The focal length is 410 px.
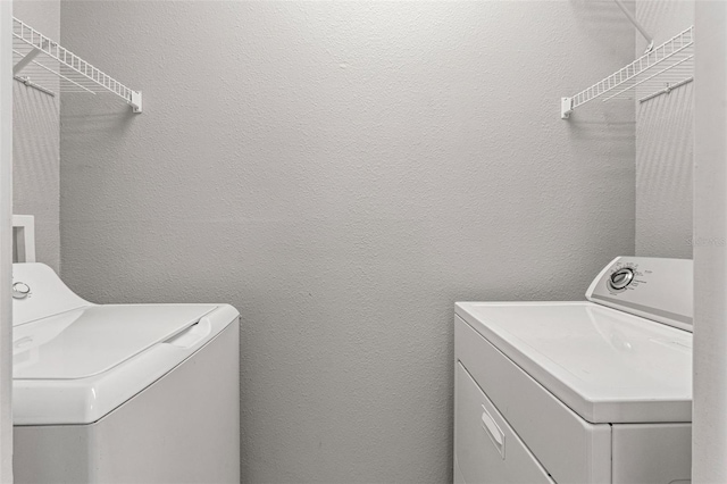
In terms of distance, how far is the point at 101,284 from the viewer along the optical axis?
1.35 m

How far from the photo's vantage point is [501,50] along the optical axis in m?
1.38

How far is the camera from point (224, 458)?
108cm

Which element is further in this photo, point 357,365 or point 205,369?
point 357,365

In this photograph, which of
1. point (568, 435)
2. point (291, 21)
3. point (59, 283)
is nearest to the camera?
point (568, 435)

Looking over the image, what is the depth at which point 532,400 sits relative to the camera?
26.1 inches

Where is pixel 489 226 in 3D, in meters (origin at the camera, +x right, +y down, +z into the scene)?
(0.42, -0.05, 1.38)

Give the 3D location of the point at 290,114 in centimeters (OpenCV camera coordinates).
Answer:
(-24, -42, 136)

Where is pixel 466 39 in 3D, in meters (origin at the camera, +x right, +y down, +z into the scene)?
(0.34, -0.67, 1.37)

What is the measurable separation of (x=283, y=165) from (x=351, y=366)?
0.70 meters

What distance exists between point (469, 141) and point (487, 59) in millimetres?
278

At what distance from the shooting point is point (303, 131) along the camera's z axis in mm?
1358

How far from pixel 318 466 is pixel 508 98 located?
4.47 ft

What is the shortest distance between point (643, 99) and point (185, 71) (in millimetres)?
1493

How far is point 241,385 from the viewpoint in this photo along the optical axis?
53.0 inches

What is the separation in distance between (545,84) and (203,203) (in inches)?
47.1

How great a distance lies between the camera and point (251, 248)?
4.44ft

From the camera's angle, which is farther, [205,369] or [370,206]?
[370,206]

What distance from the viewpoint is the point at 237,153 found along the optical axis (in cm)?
135

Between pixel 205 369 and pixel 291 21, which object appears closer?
pixel 205 369

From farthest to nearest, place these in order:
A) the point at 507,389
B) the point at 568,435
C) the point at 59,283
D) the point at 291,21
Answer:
the point at 291,21 > the point at 59,283 > the point at 507,389 > the point at 568,435

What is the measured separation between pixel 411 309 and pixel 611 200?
0.77 meters

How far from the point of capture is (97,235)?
135 centimetres
